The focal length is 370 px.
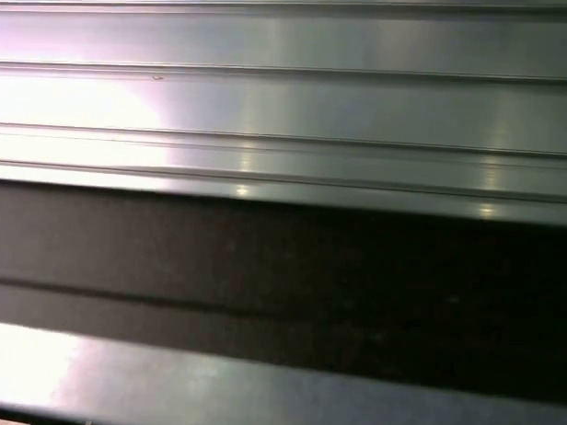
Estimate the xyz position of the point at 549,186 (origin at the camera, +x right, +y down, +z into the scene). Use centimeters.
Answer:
(14.3, -1.4, 19.3)

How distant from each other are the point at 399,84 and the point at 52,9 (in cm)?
22.0

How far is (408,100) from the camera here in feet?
0.655

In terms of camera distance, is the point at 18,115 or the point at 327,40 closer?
the point at 327,40

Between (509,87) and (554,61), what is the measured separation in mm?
25

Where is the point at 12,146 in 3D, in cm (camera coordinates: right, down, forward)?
(-17.8, -4.3, 23.9)

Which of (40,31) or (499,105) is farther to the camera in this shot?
(40,31)

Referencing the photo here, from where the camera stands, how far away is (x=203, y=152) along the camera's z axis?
0.729ft

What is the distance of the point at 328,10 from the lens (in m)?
0.207

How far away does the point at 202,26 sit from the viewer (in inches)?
8.59

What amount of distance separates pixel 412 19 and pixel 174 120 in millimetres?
147

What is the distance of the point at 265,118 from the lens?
0.212 m

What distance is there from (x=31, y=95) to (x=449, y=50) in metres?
0.252

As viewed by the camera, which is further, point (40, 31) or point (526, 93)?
point (40, 31)

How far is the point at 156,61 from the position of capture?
220mm

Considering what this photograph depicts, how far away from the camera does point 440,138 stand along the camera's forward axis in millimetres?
198

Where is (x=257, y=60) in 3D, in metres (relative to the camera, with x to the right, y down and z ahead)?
(-0.015, -0.088, 0.212)

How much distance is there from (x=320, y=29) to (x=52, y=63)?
169 mm

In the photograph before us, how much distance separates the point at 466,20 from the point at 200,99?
15.4 cm

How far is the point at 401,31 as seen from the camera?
0.201 m

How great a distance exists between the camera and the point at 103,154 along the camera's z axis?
0.230 m
